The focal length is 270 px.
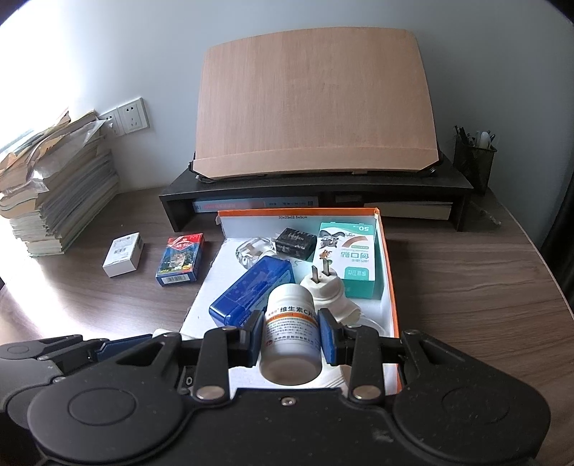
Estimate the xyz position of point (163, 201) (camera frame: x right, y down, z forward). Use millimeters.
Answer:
(-209, -83, 407)

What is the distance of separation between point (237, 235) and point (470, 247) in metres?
0.351

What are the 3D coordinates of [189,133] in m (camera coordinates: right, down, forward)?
(-0.229, -0.271, 0.545)

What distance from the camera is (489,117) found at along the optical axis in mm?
394

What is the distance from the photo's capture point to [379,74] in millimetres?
337

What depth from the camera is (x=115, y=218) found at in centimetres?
54.6

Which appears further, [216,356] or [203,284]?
[203,284]

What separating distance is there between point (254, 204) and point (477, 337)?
1.276 feet

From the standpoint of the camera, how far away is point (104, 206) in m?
0.614

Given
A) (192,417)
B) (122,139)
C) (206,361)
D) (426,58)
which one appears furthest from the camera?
(122,139)

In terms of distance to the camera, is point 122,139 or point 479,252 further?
point 122,139

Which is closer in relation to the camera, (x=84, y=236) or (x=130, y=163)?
(x=84, y=236)

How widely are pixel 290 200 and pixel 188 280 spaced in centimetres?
20.7

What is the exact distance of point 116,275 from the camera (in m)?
0.378

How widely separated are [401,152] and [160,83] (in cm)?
53.0

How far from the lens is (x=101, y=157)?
567mm

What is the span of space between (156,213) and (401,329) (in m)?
0.509

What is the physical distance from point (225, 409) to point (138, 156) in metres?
0.730

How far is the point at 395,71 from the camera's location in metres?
0.331

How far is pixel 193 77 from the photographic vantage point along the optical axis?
457 mm

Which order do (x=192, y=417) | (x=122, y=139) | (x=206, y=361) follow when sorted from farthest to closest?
(x=122, y=139) > (x=206, y=361) > (x=192, y=417)

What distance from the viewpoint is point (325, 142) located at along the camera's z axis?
369 millimetres

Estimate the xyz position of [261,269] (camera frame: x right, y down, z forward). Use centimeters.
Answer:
(-2.7, 1.8, 25.8)
